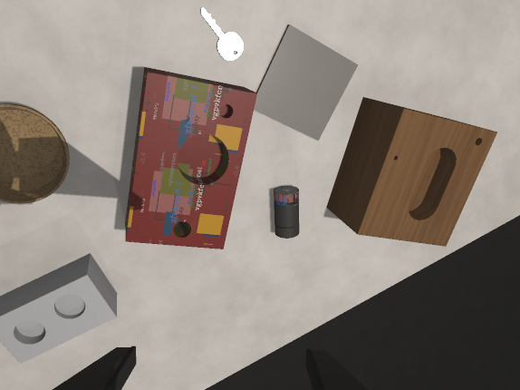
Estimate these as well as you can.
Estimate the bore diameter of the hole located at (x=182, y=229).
0.7 inches
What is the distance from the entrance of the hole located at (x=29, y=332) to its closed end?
0.4 inches
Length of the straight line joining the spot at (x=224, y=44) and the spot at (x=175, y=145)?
4.0 inches
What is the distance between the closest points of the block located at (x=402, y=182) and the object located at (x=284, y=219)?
1.5 inches
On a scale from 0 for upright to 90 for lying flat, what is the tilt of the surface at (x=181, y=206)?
90 degrees
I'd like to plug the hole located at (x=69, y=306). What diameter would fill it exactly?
1.1 inches
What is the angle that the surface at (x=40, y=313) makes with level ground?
0 degrees
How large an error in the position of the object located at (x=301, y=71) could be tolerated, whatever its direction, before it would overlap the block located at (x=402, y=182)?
1.0 inches
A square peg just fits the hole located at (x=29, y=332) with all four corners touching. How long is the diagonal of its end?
1.1 inches
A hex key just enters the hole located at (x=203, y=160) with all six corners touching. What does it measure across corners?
1.8 inches
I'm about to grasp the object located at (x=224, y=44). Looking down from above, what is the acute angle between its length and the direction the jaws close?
51 degrees
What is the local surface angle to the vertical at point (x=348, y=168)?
0 degrees
